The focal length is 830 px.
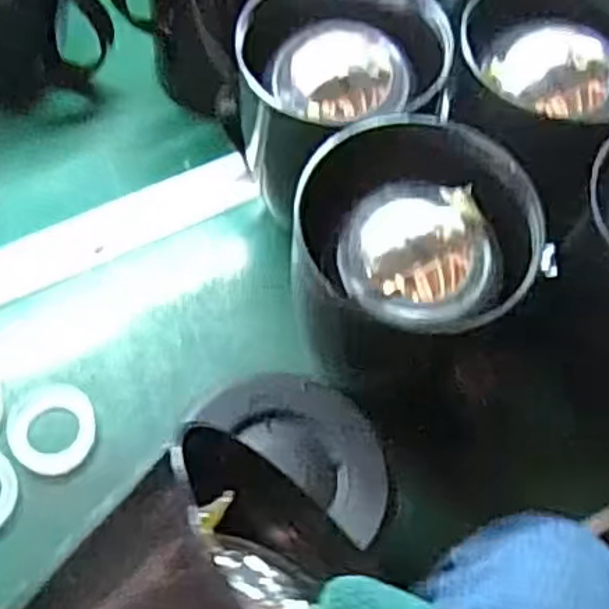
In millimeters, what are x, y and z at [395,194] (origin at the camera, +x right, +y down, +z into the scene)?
(51, -63, 473)

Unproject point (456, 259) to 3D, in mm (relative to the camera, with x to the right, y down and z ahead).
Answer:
(84, -25, 471)

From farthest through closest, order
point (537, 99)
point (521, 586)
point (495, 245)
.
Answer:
point (537, 99) > point (495, 245) > point (521, 586)

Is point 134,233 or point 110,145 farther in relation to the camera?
point 110,145

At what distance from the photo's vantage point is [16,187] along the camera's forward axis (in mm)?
723

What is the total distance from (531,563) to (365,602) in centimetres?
22.7

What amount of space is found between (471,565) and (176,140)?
1.462ft

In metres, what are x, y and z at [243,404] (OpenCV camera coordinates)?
(-0.035, 0.056, 0.464)

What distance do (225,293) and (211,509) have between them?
0.378 meters

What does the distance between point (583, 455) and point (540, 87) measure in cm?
24.4

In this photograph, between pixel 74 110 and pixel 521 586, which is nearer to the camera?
pixel 521 586

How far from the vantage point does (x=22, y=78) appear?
2.266ft

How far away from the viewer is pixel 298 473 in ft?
1.476

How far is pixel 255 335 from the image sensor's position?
616 millimetres

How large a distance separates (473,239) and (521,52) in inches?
5.84

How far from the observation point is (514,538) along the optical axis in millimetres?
459

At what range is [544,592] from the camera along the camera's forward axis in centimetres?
42.2

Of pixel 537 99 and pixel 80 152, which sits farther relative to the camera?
pixel 80 152

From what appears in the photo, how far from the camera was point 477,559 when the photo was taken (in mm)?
454

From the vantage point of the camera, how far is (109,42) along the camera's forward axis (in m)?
0.667

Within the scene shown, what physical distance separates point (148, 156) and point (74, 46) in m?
0.115

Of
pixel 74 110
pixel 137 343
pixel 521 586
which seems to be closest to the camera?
pixel 521 586

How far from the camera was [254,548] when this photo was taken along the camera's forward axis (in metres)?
0.261
